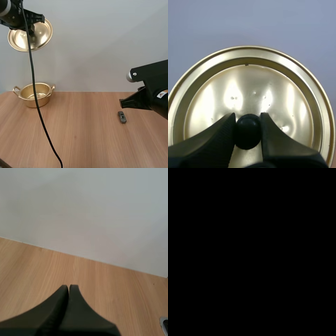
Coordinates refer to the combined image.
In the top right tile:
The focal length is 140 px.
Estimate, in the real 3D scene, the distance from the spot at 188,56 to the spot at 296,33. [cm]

Close to 24.2 cm.

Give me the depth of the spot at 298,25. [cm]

Close to 27.5 cm.

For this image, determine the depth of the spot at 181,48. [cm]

The camera is 31.4 cm from the spot at 181,48.

